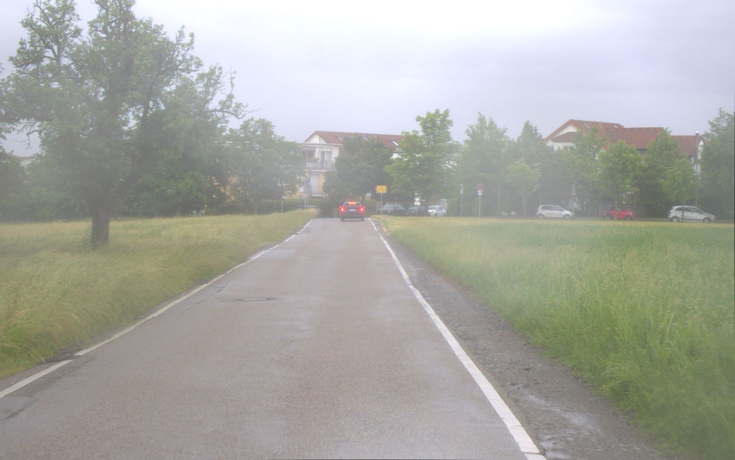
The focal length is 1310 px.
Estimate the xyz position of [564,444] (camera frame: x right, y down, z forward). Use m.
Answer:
(1.41, 1.54, 9.26)

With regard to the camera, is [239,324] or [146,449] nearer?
[146,449]

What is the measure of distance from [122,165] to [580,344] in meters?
27.3

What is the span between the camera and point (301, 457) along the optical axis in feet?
26.9

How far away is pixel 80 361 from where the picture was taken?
14.0 m

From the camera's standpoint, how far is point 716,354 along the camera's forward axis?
9.93 m

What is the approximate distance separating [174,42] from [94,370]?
85.0 feet

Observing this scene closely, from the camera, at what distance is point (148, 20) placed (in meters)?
39.9

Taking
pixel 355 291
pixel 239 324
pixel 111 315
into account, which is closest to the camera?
pixel 239 324

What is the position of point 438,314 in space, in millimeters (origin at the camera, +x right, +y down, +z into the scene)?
(1074, 1298, 19212)

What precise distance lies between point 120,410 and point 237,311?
9.70 metres

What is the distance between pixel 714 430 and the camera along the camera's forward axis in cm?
833

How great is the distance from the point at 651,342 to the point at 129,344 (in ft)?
21.4

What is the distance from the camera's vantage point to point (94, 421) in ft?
31.8

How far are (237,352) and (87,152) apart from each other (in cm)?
2575

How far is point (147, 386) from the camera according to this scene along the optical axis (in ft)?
37.6

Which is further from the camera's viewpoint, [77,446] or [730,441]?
[77,446]

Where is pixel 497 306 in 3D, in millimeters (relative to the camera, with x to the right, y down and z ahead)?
(2098, 1268, 20789)

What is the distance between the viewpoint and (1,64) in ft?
135

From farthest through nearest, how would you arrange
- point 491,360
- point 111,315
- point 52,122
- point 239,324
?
point 52,122, point 111,315, point 239,324, point 491,360

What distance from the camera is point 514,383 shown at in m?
12.1

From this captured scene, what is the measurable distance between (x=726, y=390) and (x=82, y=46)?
111ft

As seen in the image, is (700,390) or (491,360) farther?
(491,360)
